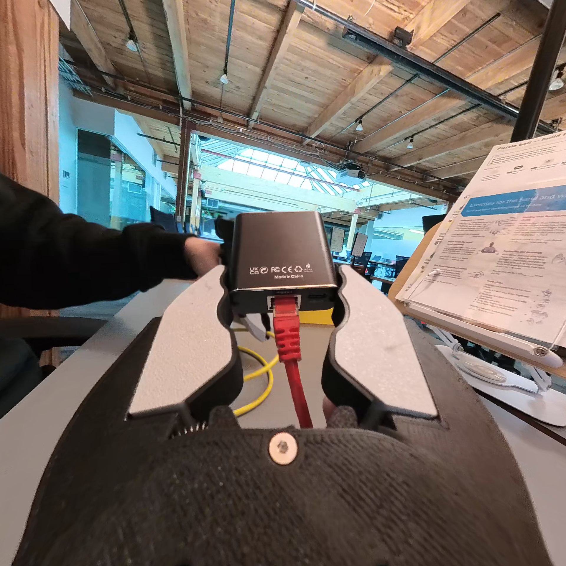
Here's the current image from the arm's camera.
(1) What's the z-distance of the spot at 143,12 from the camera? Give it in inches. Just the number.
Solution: 117.2
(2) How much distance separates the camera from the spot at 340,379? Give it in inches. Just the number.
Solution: 2.8
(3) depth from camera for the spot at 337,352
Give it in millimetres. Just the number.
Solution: 76
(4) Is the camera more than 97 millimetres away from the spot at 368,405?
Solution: Nope
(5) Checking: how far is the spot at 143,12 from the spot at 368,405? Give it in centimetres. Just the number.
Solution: 483.5
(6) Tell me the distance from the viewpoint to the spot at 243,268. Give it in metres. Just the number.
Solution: 0.119
